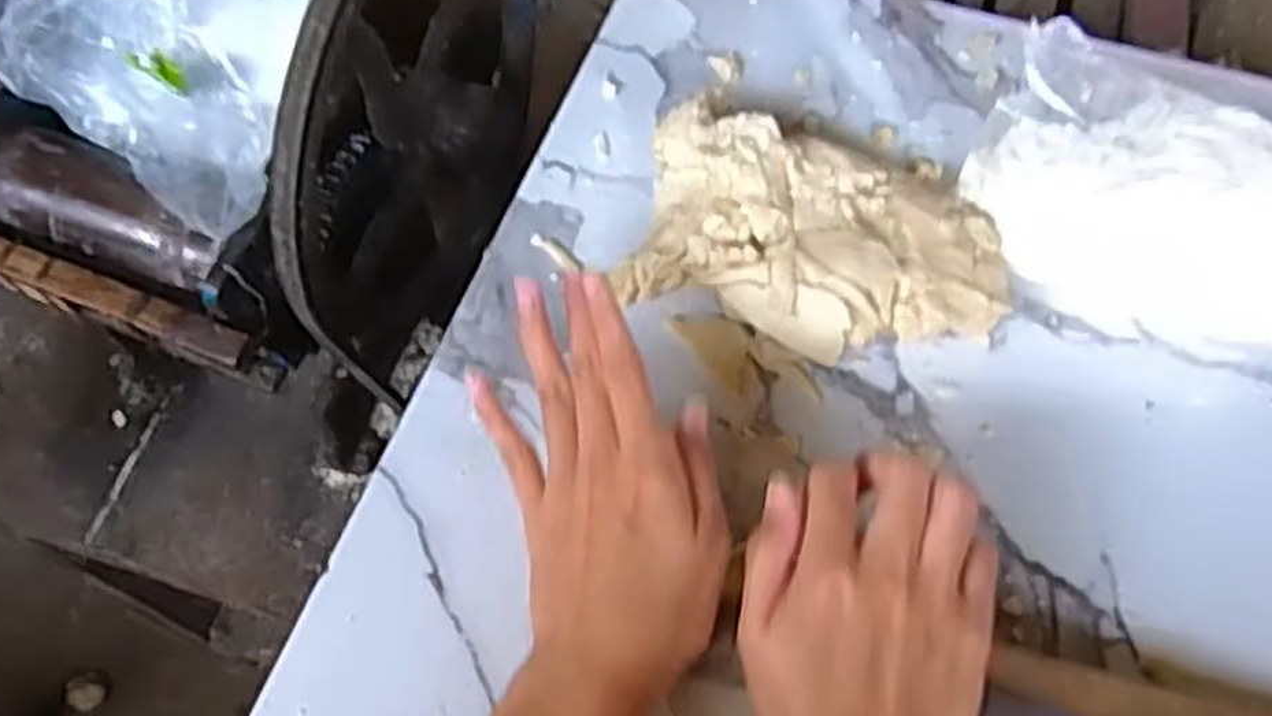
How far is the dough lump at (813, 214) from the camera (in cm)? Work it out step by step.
Opposite edges: (653, 189), (1012, 308)
True size ≈ 17.4 cm
Apparent size = √((1012 − 653)² + (308 − 189)²) = 378 px
Focal length ≈ 1040 px
Depth = focal length × true size / apparent size = 1040 × 17.4 / 378 = 47.9 cm
